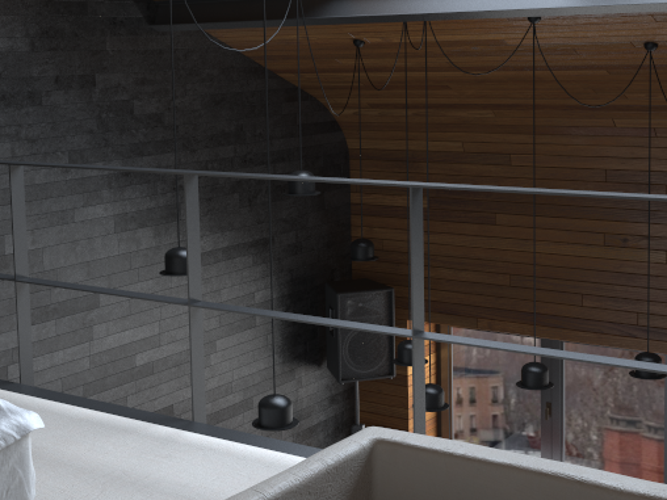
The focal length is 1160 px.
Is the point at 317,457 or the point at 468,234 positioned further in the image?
the point at 468,234

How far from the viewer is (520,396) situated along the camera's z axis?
922cm

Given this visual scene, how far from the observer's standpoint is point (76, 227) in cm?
683

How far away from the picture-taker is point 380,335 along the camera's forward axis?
875 centimetres

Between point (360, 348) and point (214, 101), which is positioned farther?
point (360, 348)

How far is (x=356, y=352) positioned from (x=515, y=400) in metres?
1.43

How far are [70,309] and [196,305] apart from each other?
2.86 meters

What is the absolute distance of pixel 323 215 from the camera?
29.4ft

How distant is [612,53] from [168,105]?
2763mm

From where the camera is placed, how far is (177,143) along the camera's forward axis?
750cm

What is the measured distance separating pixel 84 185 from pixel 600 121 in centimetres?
342

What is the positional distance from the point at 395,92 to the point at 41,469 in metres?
4.99

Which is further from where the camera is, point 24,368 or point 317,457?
point 24,368

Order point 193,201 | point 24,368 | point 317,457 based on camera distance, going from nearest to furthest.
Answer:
point 317,457, point 193,201, point 24,368

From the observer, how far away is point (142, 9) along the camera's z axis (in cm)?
712

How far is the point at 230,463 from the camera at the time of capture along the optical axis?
3813 millimetres

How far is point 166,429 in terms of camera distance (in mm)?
4160

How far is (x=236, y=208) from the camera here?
26.5ft

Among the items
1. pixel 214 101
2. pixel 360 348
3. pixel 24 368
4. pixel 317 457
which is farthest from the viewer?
pixel 360 348

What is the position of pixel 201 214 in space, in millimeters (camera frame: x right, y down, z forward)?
(-883, -238, 7758)

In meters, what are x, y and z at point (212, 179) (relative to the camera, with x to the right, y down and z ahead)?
(-0.82, -0.48, 7.82)

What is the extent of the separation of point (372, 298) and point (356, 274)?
69cm

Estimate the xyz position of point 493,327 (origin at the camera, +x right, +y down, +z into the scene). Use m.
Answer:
(1.18, 0.57, 8.72)
